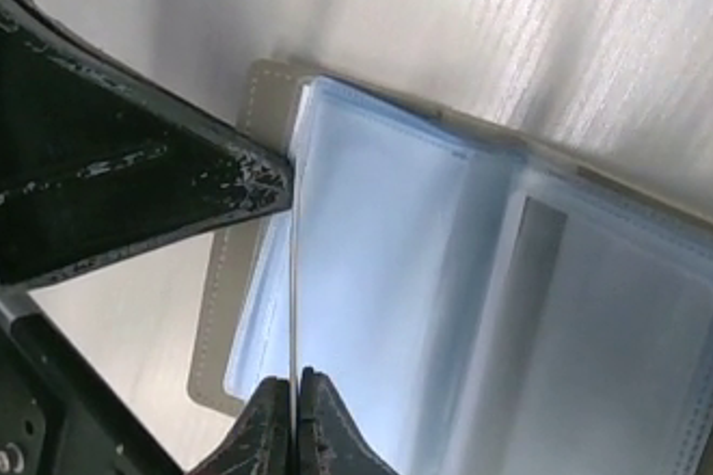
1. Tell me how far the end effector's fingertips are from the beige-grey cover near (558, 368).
6.4 centimeters
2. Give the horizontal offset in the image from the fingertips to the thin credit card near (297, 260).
left by 0.2 centimeters
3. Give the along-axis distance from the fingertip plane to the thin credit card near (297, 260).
7.1 centimeters
